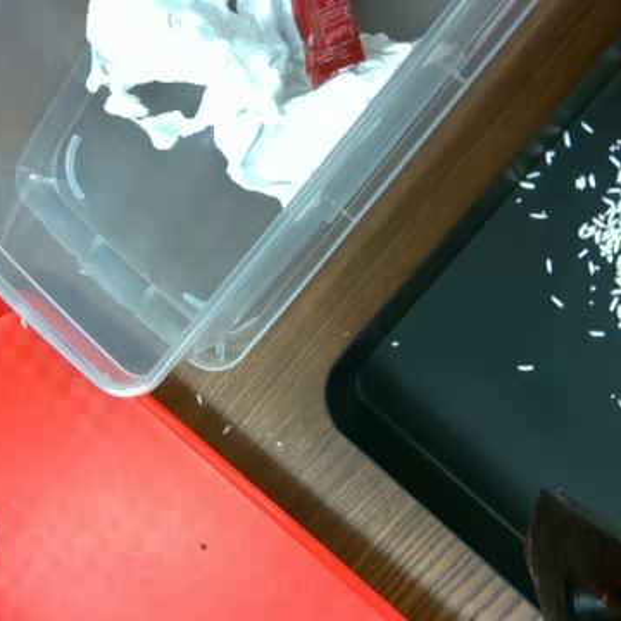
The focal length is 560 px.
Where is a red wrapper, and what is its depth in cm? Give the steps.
Pixel: (342, 31)
Opposite edges: (306, 43), (358, 31)
Size in pixels = sqrt((358 - 306)**2 + (43 - 31)**2) = 53 px
Physical size ~ 2.5 cm
Depth = focal length * physical size / size in pixels = 560 * 2.5 / 53 = 26.4 cm
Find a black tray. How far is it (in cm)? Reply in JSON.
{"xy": [483, 432], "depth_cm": 27.9}
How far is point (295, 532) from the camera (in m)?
0.31
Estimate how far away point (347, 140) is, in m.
0.20
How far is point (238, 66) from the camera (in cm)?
26.5
